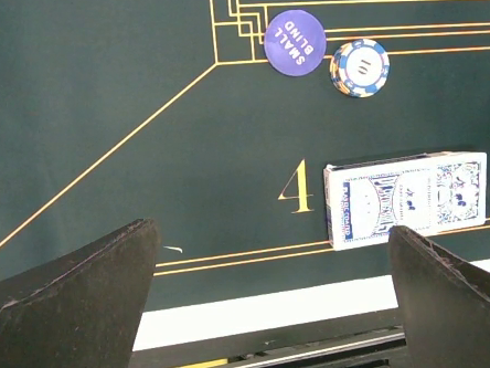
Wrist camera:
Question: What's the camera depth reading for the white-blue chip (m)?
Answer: The camera is 0.326 m from the white-blue chip.

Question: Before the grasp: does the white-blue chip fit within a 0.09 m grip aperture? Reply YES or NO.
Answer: YES

